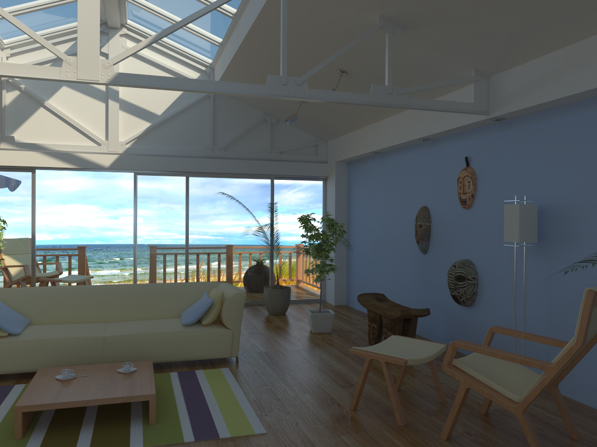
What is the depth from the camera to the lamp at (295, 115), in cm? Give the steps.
Edge pixels: (305, 102), (287, 124)
Real size parallel to the image plane ~ 37.3 cm
Apparent size = sqrt((305 - 287)**2 + (124 - 102)**2) = 28 px
Focal length ~ 520 px
Distance = focal length * real size / apparent size = 520 * 37.3 / 28 = 692.7 cm
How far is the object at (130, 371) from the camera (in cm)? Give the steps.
Edge pixels: (117, 371), (137, 369)
Real size parallel to the image plane ~ 14.7 cm
Apparent size = sqrt((137 - 117)**2 + (371 - 369)**2) = 20 px
Distance = focal length * real size / apparent size = 520 * 14.7 / 20 = 382.2 cm
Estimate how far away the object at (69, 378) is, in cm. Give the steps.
Edge pixels: (55, 378), (76, 375)
Real size parallel to the image plane ~ 14.3 cm
Apparent size = sqrt((76 - 55)**2 + (378 - 375)**2) = 21 px
Distance = focal length * real size / apparent size = 520 * 14.3 / 21 = 354.1 cm
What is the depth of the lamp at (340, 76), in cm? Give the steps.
Edge pixels: (342, 70), (334, 91)
Real size parallel to the image plane ~ 23.8 cm
Apparent size = sqrt((342 - 334)**2 + (91 - 70)**2) = 22 px
Distance = focal length * real size / apparent size = 520 * 23.8 / 22 = 562.5 cm
